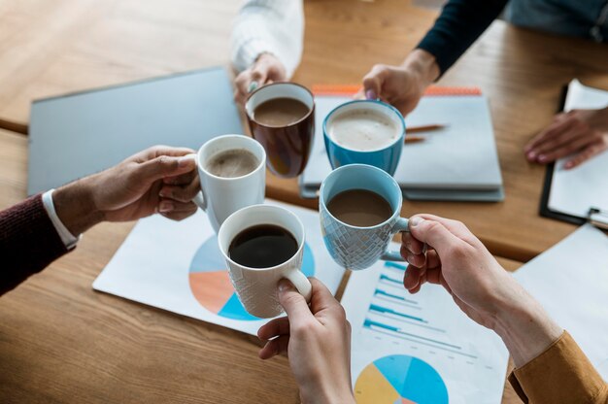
Let me know whether the dark blue mug located at 371,154 is farther from the camera than 120 centimetres. Answer in JSON. -> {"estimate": false}
Quick one: depth of the blue ceramic mug located at 355,237? (Unit: centimeters) Answer in JSON. -> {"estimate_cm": 82.9}
between the printed chart document located at 198,269 and the white ceramic mug located at 269,277 which is further from camera
Answer in JSON. -> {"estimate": "printed chart document"}
Depth of the spot at 331,328 from the viewer? (Unit: centimeters) Answer in JSON. -> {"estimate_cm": 79.9}
What is the distance between the camera and the spot at 130,123? (Unit: centimeters) Answer in JSON. -> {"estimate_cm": 115.5}
How much distance separates the camera from the spot at 207,64? (Unit: centimeters) Answer in JSON. -> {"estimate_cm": 126.9}
